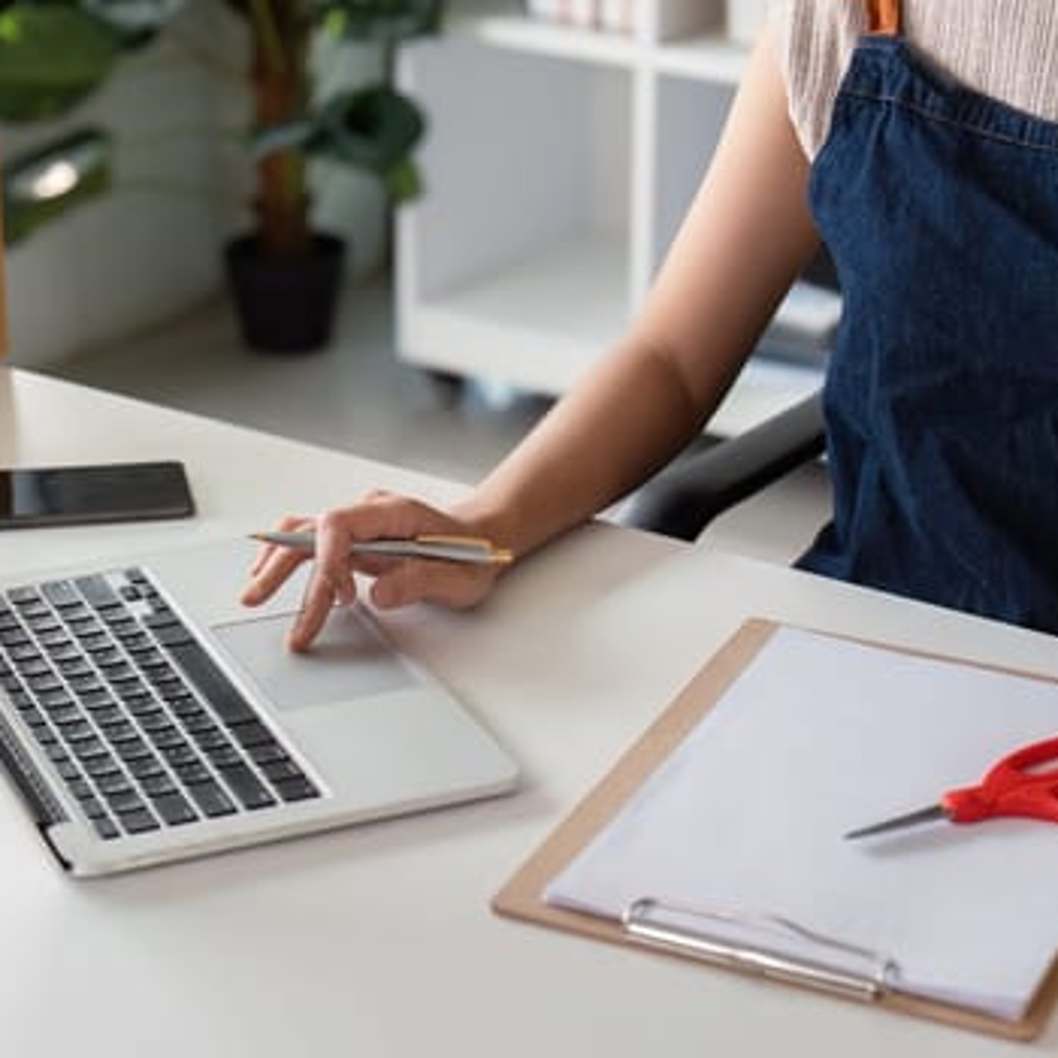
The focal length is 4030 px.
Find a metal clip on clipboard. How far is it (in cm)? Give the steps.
Position in the image: (754, 956)
Opposite edges: (624, 914), (887, 980)
Size in pixels = √((887 − 624)² + (980 − 914)²) = 271 px
Physical size ≈ 10.6 cm
Distance = focal length × physical size ÷ size in pixels = 4030 × 10.6 ÷ 271 = 157.6 cm
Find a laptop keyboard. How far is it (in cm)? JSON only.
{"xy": [128, 705], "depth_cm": 176.4}
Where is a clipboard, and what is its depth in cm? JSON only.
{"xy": [754, 959], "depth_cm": 158.0}
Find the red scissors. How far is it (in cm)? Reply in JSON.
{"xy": [1041, 790], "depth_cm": 167.5}
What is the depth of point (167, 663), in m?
1.805
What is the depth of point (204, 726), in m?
1.751
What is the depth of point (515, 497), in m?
1.935
